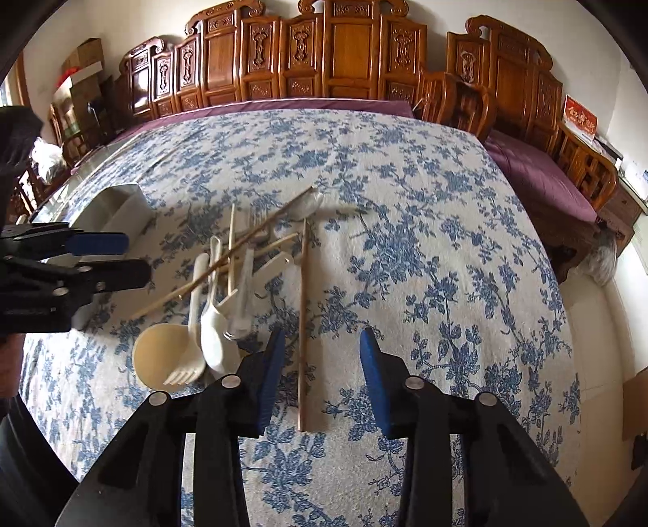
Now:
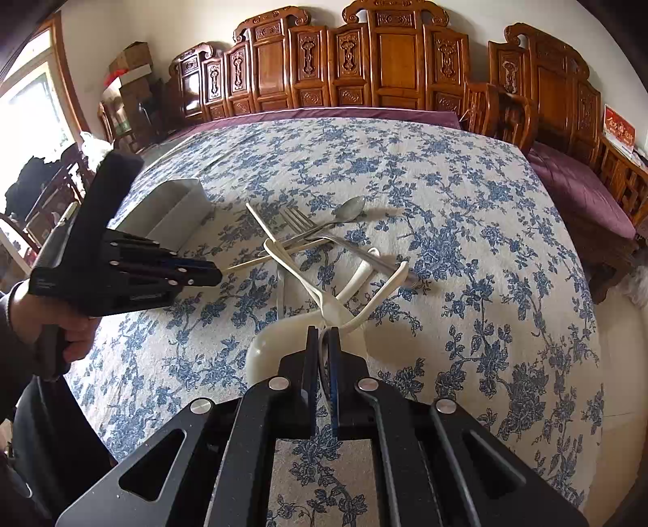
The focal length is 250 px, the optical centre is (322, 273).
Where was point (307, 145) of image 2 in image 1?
[253, 140]
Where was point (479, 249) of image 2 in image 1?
[439, 244]
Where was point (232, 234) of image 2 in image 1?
[174, 242]
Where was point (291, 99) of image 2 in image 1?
[240, 92]
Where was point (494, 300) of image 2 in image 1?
[459, 299]
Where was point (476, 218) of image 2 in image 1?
[435, 211]
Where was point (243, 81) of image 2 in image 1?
[192, 75]
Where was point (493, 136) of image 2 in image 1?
[449, 124]
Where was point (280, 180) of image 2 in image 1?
[223, 179]
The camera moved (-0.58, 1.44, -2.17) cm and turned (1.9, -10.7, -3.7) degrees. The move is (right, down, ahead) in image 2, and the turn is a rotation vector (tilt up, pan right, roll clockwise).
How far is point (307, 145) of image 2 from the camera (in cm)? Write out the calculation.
Same point in image 1: (253, 140)
Lens distortion: too large to triangulate
Estimated depth ≈ 46.7 cm
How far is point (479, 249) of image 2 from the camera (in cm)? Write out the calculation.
Same point in image 1: (439, 244)
Lens distortion: too large to triangulate
Estimated depth ≈ 24.3 cm
